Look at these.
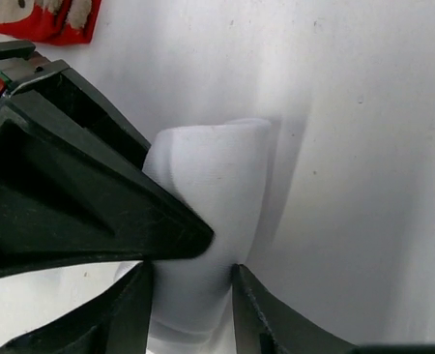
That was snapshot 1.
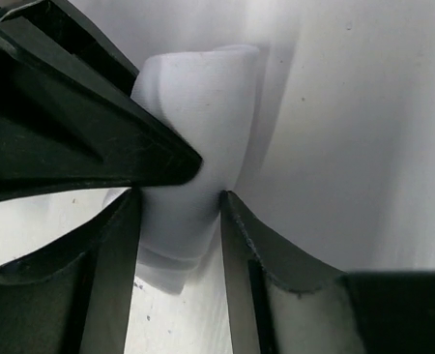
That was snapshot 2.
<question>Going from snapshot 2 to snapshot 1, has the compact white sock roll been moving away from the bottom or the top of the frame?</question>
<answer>the top</answer>
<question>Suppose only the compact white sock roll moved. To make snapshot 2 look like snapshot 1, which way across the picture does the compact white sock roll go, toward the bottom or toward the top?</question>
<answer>toward the bottom</answer>
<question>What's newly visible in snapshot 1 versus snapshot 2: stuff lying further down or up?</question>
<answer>up</answer>
